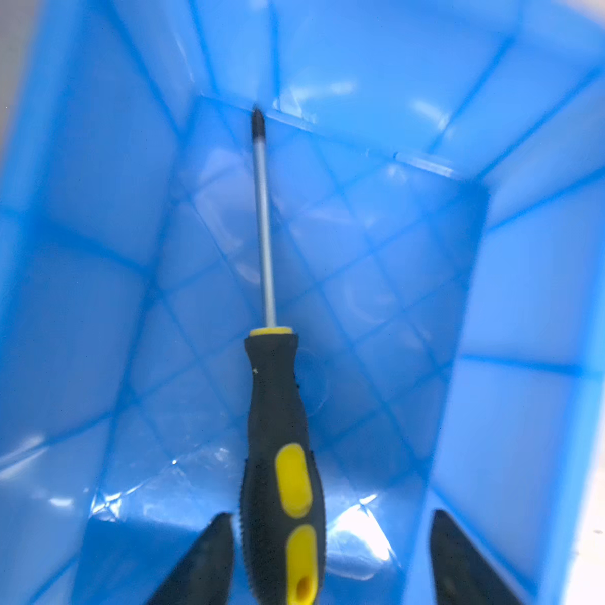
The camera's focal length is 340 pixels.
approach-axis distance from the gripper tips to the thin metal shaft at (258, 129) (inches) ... 2.9
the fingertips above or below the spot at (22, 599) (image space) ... above
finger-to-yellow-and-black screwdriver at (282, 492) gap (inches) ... 0.7
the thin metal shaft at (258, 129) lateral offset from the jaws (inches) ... 1.0 left
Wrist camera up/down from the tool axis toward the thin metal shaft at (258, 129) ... up
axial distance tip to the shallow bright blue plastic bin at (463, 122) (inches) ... 2.3
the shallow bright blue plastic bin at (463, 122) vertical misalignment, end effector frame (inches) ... 3.6 up
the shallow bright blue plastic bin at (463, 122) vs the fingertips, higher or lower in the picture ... higher
